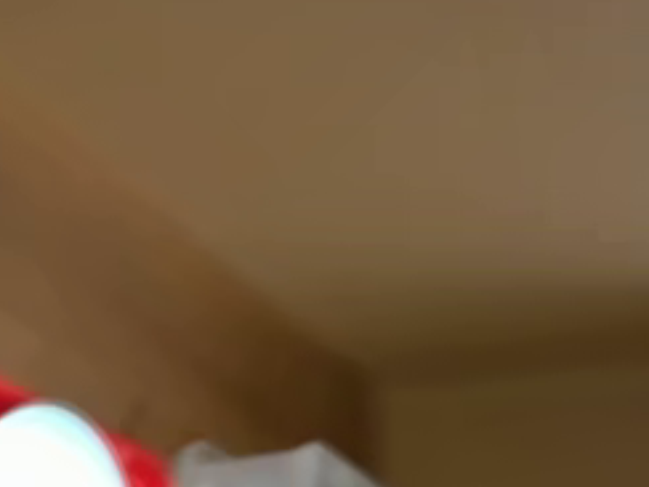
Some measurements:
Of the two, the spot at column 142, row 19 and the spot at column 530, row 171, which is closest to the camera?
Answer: The spot at column 142, row 19.
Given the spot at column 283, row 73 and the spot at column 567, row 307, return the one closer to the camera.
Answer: The spot at column 283, row 73.
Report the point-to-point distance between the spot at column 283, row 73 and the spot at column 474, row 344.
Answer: Roughly 55.7 centimeters.
